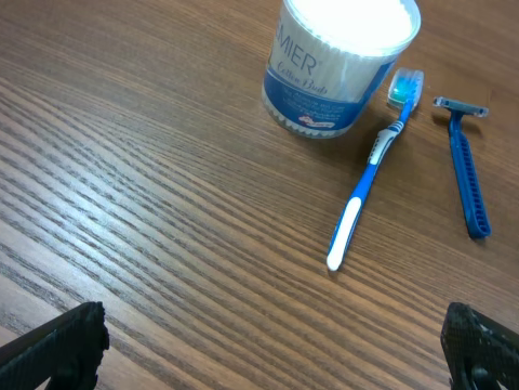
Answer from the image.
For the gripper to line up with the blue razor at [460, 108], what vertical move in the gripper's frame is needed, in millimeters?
Up 13 mm
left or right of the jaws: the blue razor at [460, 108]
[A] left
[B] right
B
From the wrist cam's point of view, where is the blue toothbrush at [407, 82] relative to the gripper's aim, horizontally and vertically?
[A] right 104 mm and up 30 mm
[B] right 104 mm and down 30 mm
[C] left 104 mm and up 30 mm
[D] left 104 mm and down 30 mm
A
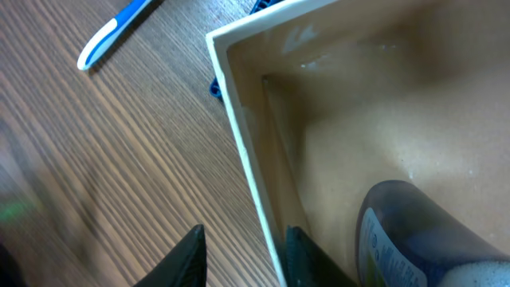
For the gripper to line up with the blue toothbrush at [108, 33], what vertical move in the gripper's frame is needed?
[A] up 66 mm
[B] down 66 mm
A
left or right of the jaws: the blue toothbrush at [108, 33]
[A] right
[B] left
B
